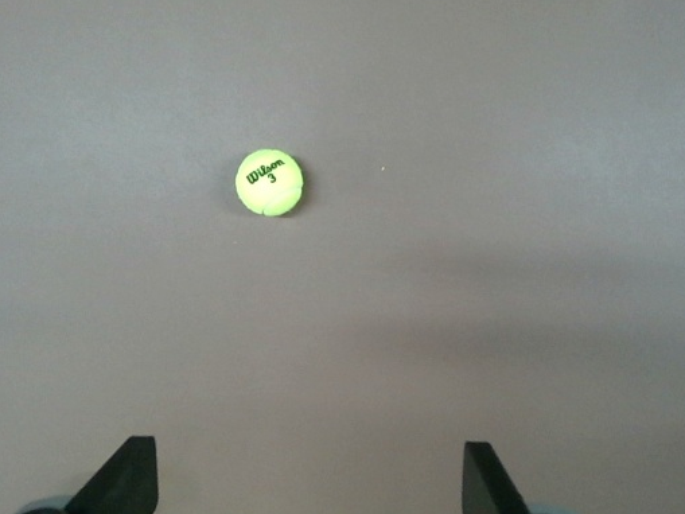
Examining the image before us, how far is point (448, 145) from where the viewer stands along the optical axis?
0.577 m

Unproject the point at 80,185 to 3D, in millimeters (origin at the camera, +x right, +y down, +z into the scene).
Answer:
(-291, -79, 578)

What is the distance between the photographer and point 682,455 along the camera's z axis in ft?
2.048

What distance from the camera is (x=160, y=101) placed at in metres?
0.568

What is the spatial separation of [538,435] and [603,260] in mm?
221

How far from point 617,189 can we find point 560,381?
0.758ft

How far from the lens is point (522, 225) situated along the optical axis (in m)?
0.589

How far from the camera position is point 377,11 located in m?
0.560

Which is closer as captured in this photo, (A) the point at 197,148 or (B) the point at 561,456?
(A) the point at 197,148

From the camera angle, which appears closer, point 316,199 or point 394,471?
point 316,199

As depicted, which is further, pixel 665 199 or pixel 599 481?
pixel 599 481

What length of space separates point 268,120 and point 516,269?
1.062 ft

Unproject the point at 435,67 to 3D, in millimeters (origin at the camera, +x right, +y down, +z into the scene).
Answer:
(100, -204, 567)

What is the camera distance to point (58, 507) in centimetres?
11.8

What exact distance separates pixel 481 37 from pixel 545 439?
0.469m

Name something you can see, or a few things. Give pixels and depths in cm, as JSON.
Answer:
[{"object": "single Wilson ball", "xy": [271, 182], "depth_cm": 51.9}]

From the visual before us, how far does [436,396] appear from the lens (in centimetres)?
61.1

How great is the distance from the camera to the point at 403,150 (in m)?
0.577
